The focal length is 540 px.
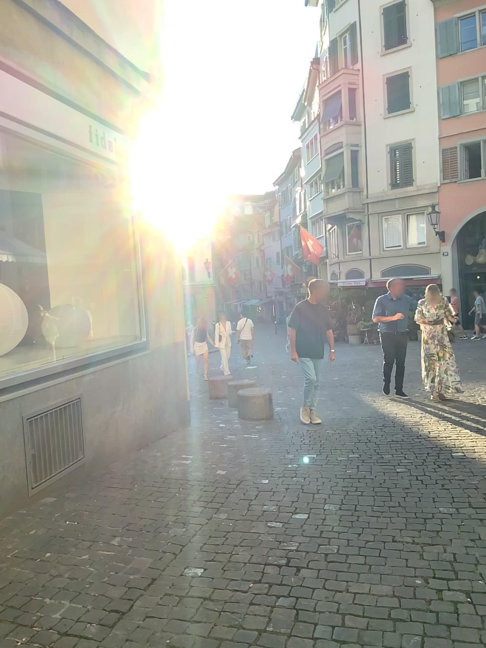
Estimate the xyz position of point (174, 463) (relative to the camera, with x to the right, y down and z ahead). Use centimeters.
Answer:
(-61, 134, 492)

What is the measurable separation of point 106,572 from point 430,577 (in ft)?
5.51

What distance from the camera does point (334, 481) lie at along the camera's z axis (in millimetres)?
4344

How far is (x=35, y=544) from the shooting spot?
10.5 feet

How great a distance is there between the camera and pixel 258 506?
3822 mm

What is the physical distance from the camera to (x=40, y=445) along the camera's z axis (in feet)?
13.4

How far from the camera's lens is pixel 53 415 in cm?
425

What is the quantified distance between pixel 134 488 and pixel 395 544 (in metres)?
2.05

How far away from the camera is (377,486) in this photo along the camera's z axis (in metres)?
4.16

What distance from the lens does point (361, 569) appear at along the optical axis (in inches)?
111

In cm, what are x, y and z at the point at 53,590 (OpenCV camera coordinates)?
(-94, 137, 270)

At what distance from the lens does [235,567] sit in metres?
2.91

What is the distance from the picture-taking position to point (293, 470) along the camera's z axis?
15.3ft

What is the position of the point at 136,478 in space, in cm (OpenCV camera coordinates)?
(-87, 134, 446)

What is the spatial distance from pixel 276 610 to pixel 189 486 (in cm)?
191
